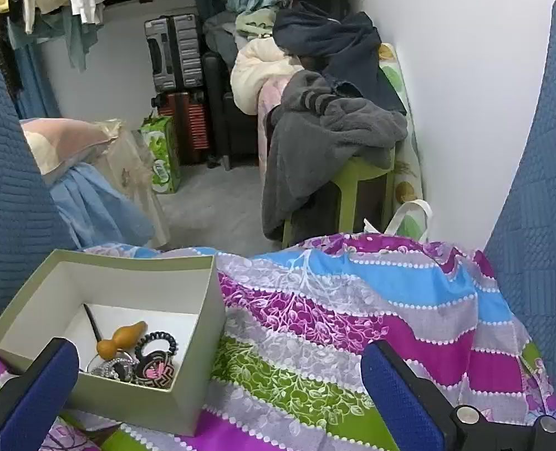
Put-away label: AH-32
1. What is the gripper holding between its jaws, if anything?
Nothing that can be seen.
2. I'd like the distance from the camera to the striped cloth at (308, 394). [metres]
0.346 m.
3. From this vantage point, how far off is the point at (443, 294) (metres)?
0.435 m.
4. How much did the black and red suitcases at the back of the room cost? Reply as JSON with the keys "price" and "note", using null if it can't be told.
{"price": null, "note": "The photo does not show what the suitcases cost."}
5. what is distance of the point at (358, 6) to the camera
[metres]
1.299 m.
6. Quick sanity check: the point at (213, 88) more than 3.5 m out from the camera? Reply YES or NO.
NO.
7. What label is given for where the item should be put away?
AH-32
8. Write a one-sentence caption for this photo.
An open box of small items sits on a colourful patterned sheet, with piled clothes and luggage in the room behind.
